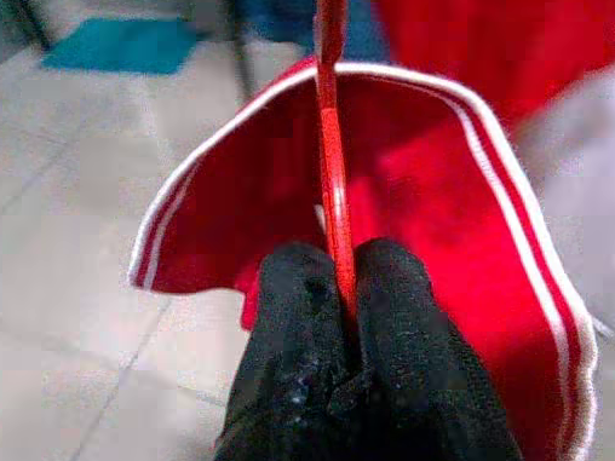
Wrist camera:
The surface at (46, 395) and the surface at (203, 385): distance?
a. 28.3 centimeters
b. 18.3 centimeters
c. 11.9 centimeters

a

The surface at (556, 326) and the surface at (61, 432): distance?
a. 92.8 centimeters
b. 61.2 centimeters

a

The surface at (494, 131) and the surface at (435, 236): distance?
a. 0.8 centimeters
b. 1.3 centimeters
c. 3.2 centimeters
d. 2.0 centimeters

c

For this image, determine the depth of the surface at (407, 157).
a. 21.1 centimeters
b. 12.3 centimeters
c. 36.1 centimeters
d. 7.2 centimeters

b

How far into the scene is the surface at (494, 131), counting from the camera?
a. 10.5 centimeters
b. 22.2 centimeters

a

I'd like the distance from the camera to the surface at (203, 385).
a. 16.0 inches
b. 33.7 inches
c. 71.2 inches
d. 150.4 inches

b

